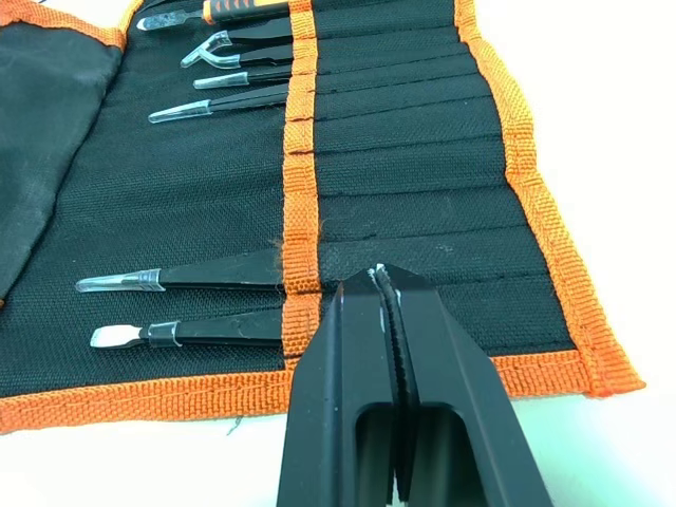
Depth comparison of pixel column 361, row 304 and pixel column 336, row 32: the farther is pixel column 336, row 32.
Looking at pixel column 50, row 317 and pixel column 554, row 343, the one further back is pixel column 50, row 317.
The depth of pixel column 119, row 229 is 136mm.
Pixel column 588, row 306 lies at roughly 100mm from the camera.
